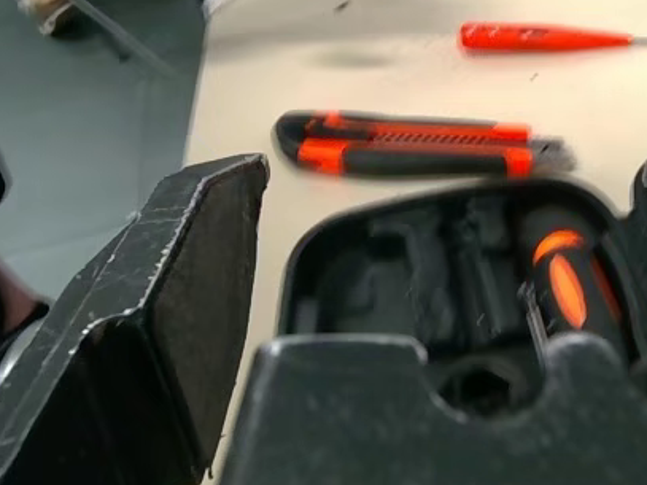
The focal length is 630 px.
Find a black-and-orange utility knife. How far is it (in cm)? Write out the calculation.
Pixel: (326, 143)
Edges: (278, 139), (571, 157)
Size in the image = sqrt((571 - 278)^2 + (157 - 139)^2) = 294 px
True size ≈ 15.5 cm
Distance from the camera = focal length * true size / size in the image = 630 * 15.5 / 294 = 33.2 cm
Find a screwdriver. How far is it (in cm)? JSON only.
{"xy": [479, 37], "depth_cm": 38.7}
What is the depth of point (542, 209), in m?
0.282
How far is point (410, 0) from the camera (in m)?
0.448
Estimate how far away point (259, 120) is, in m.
0.374
